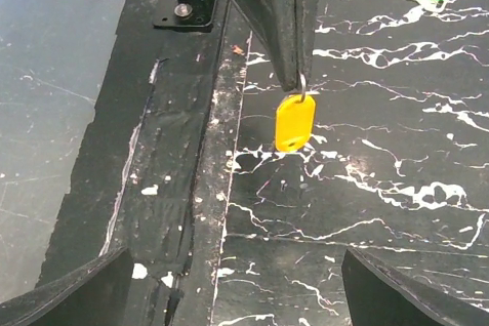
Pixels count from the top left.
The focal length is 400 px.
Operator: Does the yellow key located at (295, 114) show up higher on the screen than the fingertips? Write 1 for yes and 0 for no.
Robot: 1
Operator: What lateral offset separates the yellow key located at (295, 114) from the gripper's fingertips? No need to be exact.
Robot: 3 centimetres right
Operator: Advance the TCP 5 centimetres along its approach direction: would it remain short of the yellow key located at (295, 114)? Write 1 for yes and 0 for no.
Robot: 1
